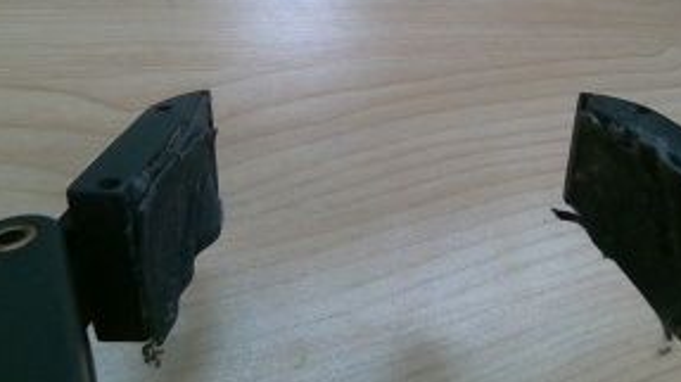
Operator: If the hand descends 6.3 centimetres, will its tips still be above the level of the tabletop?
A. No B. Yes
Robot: A. No
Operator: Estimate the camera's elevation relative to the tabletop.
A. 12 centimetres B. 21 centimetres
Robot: A. 12 centimetres
